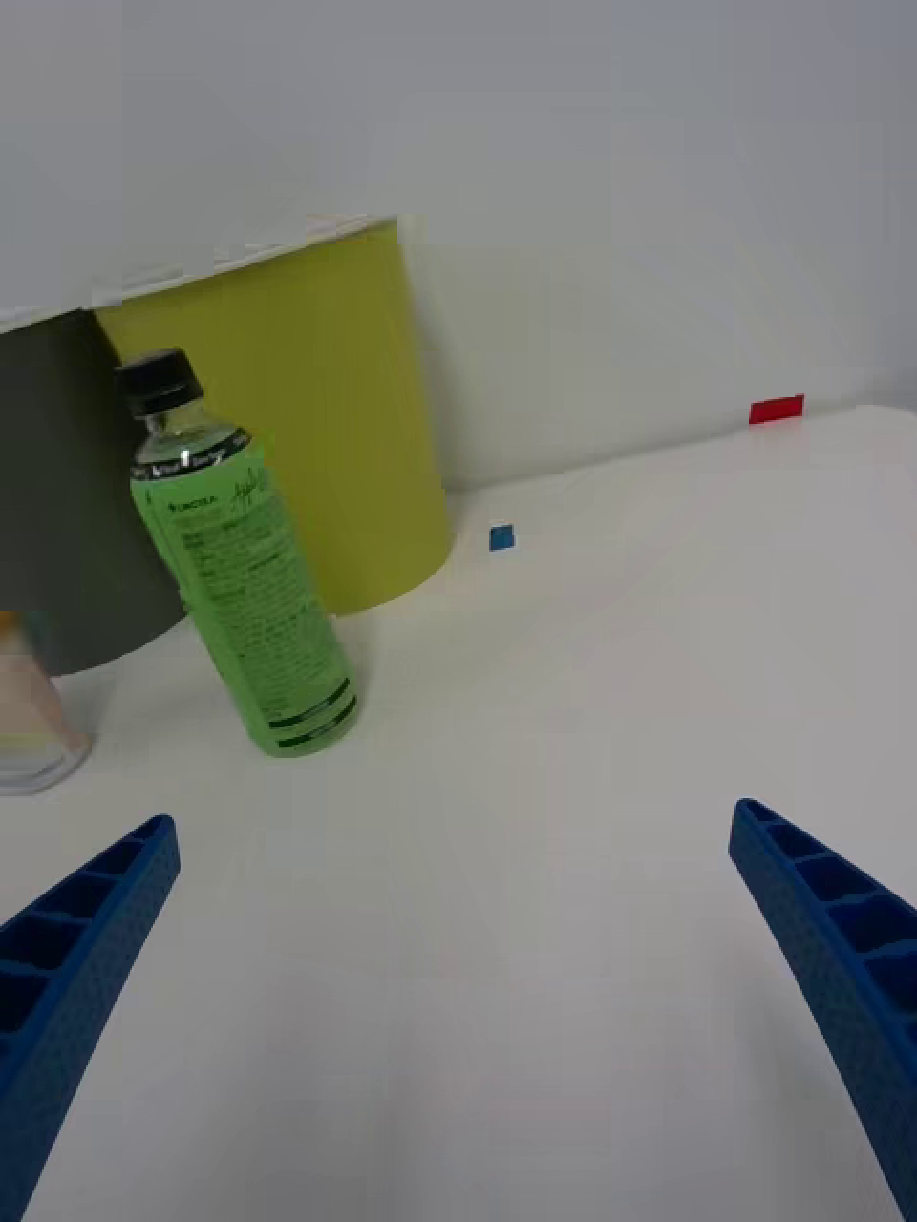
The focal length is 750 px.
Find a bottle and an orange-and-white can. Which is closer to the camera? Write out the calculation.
Bottle: pixel (239, 573), depth ≈ 34.3 cm
Orange-and-white can: pixel (29, 716), depth ≈ 41.4 cm
Compare the depths: 34.3 < 41.4
Closer to the camera: bottle
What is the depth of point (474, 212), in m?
0.548
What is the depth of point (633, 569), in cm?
48.1
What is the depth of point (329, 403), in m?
0.442
